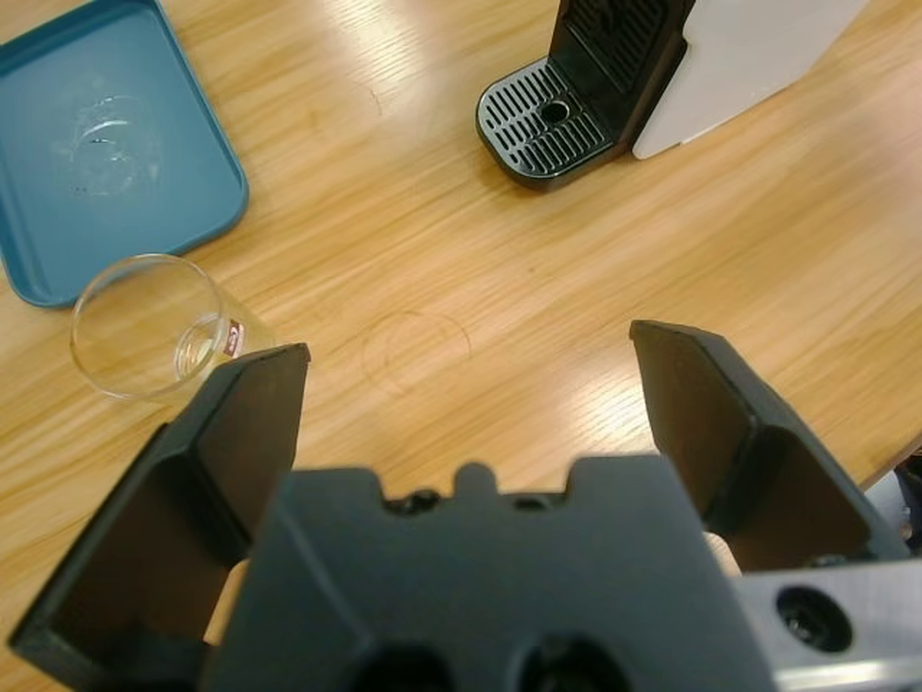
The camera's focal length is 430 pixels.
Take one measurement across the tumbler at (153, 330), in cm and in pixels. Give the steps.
True size ≈ 7.9 cm
Opposite edges: (83, 376), (221, 287)
Size in the image = sqrt((221 - 83)^2 + (376 - 287)^2) = 164 px
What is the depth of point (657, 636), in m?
0.041
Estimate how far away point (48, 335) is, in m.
0.284
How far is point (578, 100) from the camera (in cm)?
30.1
